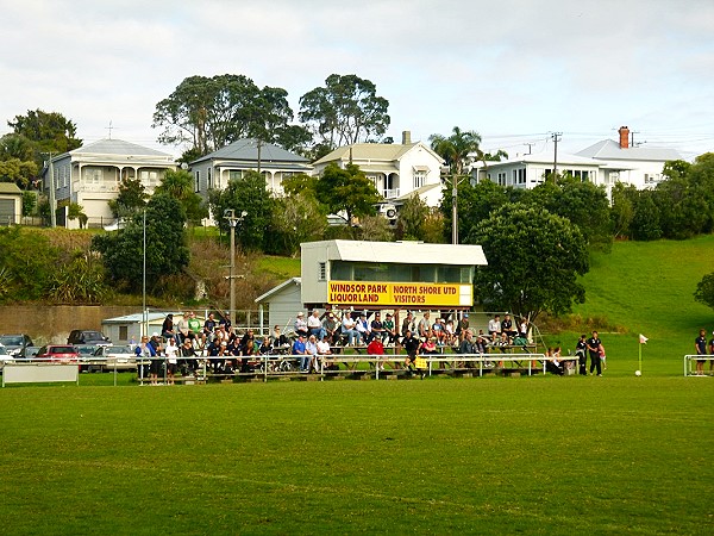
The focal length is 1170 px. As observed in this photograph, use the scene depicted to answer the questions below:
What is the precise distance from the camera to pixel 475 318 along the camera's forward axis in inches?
2432

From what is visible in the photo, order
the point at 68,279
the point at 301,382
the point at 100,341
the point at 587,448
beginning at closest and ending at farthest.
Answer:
the point at 587,448
the point at 301,382
the point at 100,341
the point at 68,279

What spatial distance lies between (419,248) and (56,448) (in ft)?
131

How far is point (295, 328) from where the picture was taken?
43094 mm

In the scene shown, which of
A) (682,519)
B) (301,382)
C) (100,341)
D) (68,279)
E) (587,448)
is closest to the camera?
(682,519)

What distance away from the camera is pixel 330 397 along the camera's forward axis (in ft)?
91.6

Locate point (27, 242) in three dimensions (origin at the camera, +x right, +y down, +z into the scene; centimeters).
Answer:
(-2126, -165, 7581)

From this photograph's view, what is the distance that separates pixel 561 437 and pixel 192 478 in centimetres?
638

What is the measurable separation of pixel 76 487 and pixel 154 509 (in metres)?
1.72

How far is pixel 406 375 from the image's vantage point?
40.4 m

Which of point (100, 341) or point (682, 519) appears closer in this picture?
point (682, 519)

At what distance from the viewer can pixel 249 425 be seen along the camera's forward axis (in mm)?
19875

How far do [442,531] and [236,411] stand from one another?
1278 cm

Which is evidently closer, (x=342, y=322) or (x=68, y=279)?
(x=342, y=322)

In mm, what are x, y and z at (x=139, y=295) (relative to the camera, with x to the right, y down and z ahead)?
(-14010, 1804, 75688)

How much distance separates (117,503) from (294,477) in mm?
2379

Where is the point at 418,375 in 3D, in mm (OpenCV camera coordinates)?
(2111, 3709, 40406)

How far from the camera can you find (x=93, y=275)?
74.9m

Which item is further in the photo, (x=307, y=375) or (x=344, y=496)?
(x=307, y=375)

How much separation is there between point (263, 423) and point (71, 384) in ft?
57.3

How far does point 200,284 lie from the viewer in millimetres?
79188

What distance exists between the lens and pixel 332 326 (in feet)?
146

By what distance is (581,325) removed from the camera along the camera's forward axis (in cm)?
7569
